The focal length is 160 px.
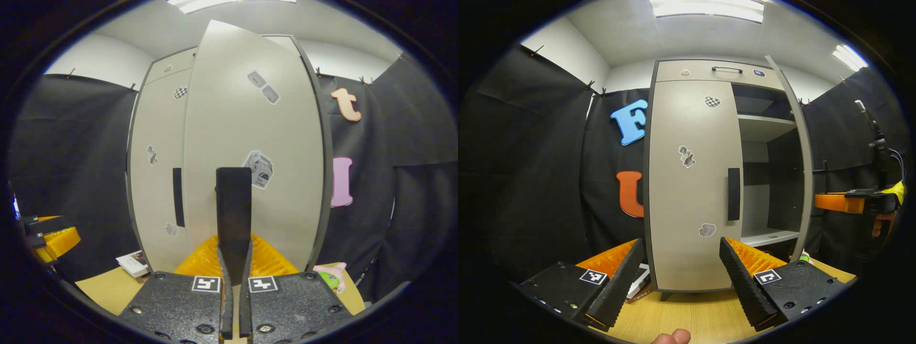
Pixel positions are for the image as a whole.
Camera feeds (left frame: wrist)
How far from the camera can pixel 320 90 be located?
0.236 metres

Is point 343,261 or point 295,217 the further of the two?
point 343,261

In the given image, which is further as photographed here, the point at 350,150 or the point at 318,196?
the point at 350,150

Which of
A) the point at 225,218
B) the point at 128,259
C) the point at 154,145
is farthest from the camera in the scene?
the point at 128,259

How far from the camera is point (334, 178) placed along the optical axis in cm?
68.8

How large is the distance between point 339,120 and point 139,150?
3.229ft

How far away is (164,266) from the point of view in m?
0.388

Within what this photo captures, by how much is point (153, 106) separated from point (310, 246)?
56.5 cm

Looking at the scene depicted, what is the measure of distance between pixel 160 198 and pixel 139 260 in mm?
487

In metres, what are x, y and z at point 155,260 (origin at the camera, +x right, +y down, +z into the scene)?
(-0.256, 0.342, 0.398)

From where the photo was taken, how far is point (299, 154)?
0.803ft

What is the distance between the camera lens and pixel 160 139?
355 mm

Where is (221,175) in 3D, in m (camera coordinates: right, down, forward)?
(-0.006, 0.002, 0.108)

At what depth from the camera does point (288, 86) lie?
0.774 ft

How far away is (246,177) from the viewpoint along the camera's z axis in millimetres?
110

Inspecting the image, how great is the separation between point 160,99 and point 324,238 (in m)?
1.113

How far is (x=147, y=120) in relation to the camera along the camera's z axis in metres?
0.373

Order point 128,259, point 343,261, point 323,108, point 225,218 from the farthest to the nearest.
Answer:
point 343,261 > point 128,259 > point 323,108 > point 225,218

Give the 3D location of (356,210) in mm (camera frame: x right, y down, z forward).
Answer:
(754, 251, 648)

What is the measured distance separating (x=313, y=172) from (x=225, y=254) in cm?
22.0

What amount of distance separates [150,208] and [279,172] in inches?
13.71

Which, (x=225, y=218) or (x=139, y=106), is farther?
(x=139, y=106)

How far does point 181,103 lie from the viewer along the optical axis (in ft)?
1.116
